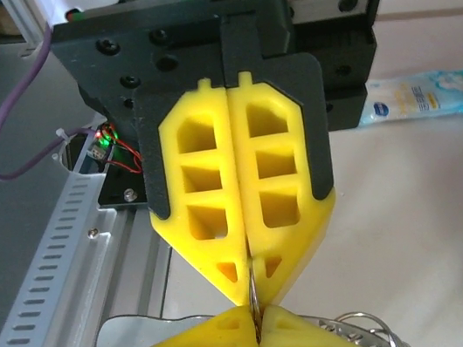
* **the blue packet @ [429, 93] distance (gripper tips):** 40.3 centimeters.
